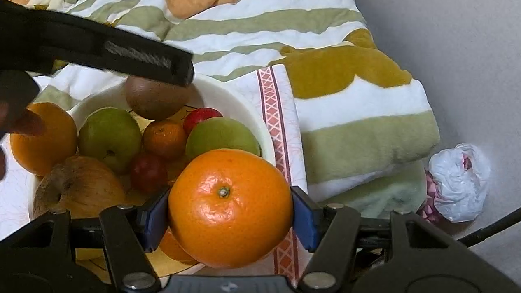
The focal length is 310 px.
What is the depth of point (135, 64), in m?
0.127
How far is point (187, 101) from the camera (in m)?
0.264
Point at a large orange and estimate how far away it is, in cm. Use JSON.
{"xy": [230, 207], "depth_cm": 10.6}
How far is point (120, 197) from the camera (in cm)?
18.9
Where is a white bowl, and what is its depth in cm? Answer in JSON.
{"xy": [224, 90], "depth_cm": 26.0}
